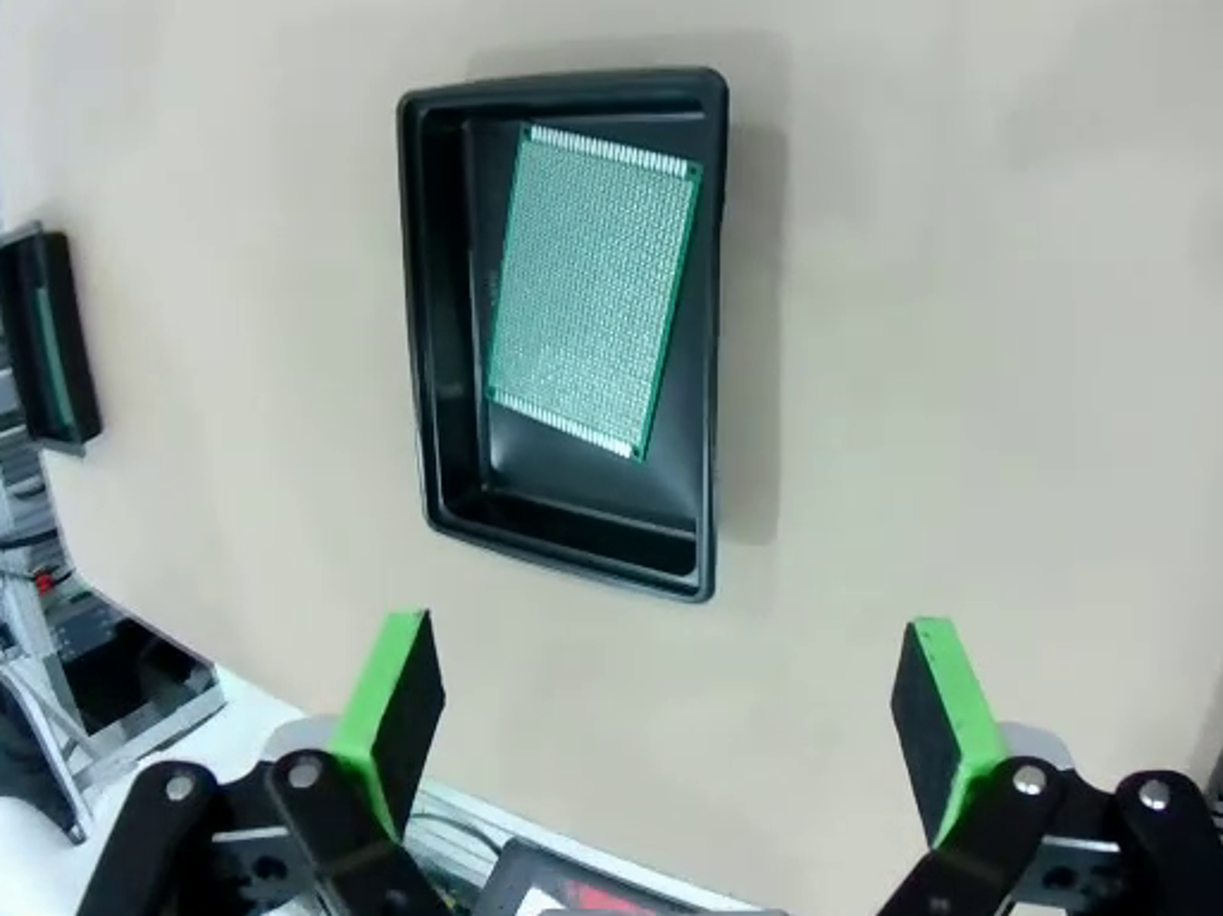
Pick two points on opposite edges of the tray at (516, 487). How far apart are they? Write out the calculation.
Real size ≈ 18.9 cm
Edges: (562, 75), (562, 568)
Size in pixels = 568 - 75 = 493 px
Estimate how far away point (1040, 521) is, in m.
0.269
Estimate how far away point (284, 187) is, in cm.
40.2
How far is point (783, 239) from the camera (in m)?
0.288
